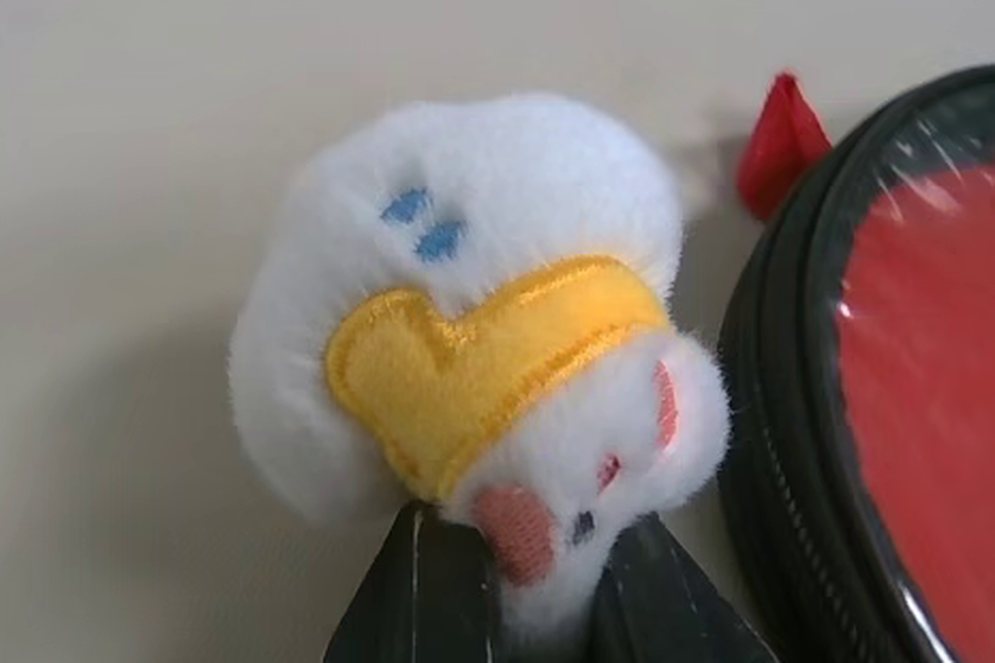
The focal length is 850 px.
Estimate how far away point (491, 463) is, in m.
0.073
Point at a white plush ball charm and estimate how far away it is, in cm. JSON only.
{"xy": [476, 341], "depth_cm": 7.6}
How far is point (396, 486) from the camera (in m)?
0.085
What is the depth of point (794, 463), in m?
0.110
